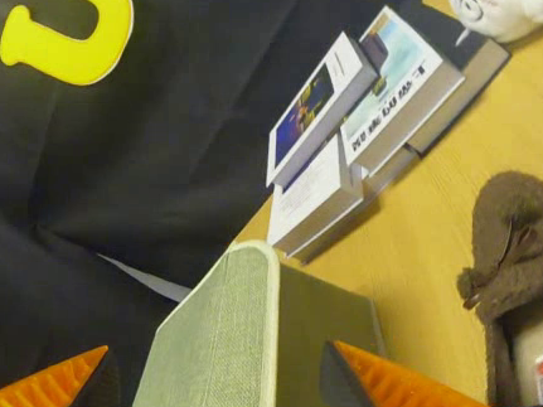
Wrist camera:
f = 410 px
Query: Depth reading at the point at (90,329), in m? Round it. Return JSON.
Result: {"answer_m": 0.91}
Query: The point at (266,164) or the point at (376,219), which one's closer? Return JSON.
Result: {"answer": "point at (376,219)"}
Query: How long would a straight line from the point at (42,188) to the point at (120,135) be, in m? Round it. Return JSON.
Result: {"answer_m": 0.33}
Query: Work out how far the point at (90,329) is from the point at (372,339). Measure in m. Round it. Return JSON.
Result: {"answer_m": 0.79}
